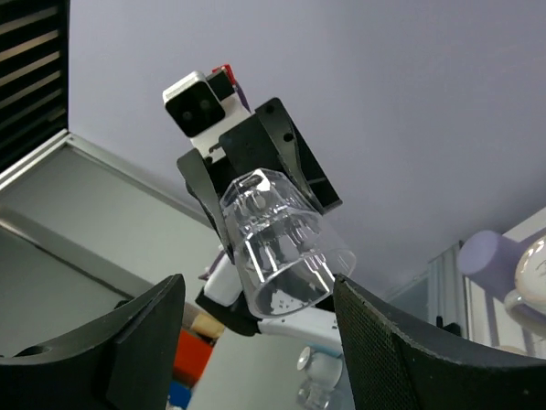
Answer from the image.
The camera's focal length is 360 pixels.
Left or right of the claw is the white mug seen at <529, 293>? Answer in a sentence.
The answer is right.

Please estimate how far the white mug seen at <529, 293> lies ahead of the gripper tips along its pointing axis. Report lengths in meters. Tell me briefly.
Still 0.086 m.

